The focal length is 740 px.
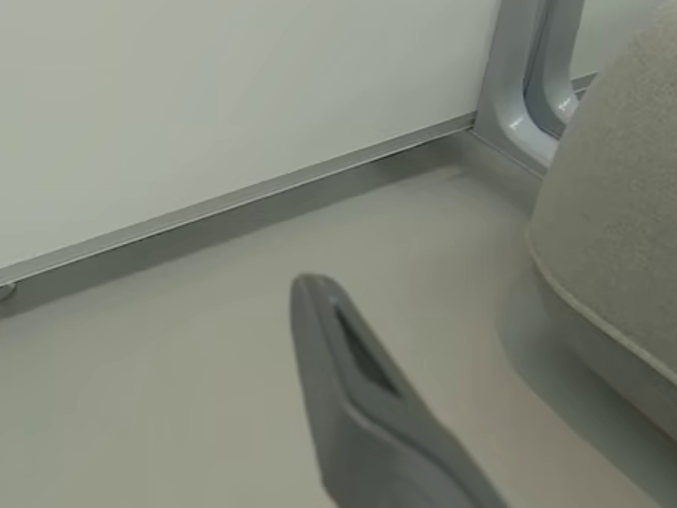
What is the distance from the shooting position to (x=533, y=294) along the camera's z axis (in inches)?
30.03

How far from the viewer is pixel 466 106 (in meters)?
0.849

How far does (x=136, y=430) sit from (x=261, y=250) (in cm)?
25.1

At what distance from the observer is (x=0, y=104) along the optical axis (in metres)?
0.518

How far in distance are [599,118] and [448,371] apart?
0.244 meters

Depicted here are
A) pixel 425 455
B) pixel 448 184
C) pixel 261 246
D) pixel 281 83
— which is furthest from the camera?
pixel 448 184

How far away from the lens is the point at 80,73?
1.795 feet

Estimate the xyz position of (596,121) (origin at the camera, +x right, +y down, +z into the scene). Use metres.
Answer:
(0.165, -0.089, 0.552)

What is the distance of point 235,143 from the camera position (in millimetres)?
685

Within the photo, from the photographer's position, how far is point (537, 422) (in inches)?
25.62

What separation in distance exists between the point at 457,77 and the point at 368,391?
0.762 m

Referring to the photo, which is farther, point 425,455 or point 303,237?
point 303,237

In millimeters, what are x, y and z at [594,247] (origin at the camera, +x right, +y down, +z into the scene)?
(169, -4, 567)

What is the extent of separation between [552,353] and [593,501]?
144mm

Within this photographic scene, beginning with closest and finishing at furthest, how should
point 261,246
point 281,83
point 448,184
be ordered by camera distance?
point 281,83 → point 261,246 → point 448,184

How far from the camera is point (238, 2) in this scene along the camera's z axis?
600mm

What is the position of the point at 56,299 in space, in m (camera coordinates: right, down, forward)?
(-0.275, 0.045, 0.692)

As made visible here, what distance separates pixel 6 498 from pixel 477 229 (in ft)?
1.769

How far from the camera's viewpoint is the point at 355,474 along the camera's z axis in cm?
8.6

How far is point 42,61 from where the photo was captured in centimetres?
52.1

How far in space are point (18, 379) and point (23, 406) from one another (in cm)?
3.2

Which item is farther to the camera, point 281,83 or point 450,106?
point 450,106

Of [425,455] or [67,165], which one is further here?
[67,165]
